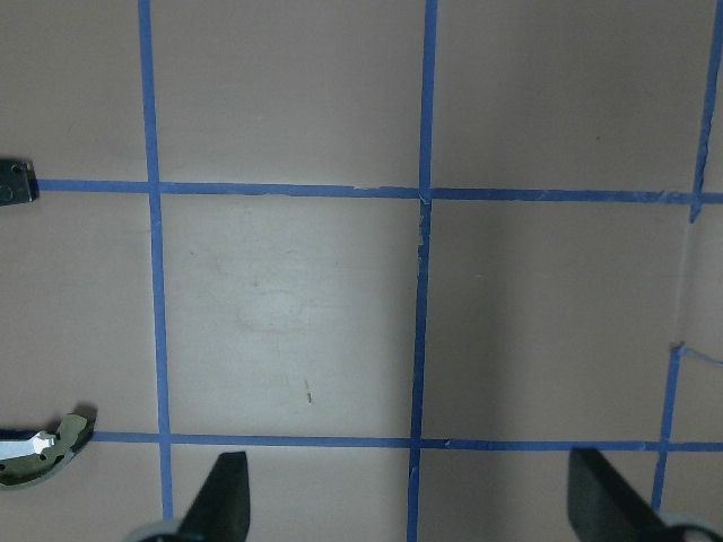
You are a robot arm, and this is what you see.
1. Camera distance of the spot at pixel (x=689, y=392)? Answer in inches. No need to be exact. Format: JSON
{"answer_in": 20}
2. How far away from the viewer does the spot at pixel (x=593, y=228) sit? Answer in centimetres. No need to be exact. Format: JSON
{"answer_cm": 47}
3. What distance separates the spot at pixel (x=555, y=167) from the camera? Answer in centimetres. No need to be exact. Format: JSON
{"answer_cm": 46}
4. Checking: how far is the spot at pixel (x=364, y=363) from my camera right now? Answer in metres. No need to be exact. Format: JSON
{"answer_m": 0.49}
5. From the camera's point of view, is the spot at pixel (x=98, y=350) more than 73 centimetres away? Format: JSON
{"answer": false}
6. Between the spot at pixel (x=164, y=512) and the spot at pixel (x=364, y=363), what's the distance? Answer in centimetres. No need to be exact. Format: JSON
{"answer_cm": 25}
